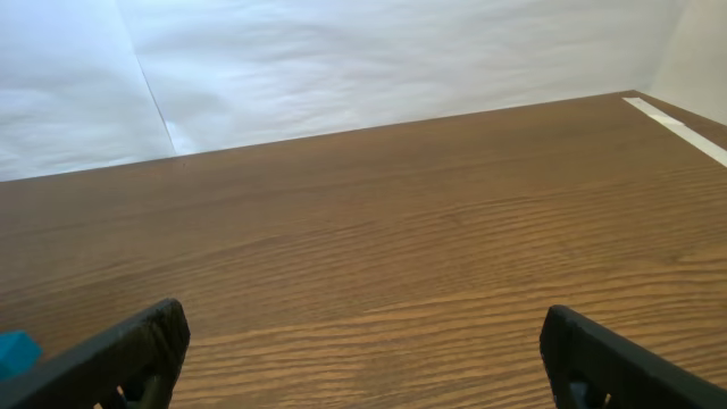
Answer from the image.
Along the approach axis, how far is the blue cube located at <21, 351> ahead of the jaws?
9.1 centimeters.
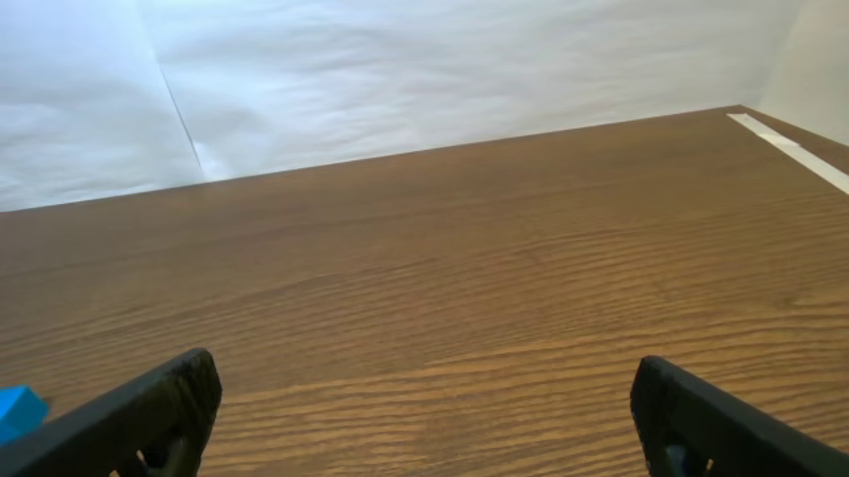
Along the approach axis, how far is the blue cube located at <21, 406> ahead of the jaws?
9.2 centimeters.
